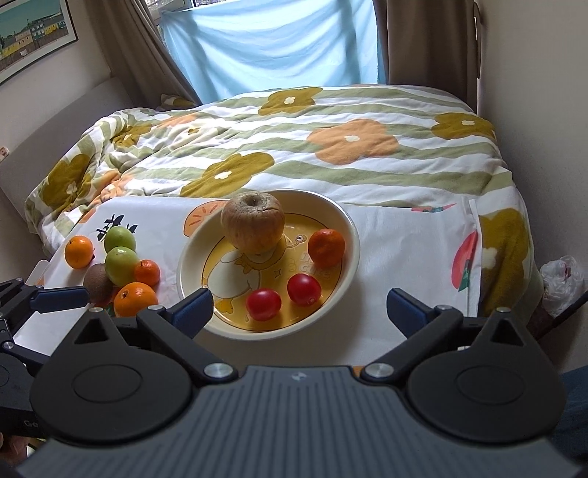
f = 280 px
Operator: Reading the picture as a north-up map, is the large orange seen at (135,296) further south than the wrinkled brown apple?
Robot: yes
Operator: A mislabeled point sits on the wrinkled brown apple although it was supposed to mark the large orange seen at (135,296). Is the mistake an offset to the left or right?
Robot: right
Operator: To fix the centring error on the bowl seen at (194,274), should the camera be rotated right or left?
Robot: left
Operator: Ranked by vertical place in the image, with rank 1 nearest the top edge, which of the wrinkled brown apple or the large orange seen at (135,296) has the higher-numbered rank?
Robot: the large orange
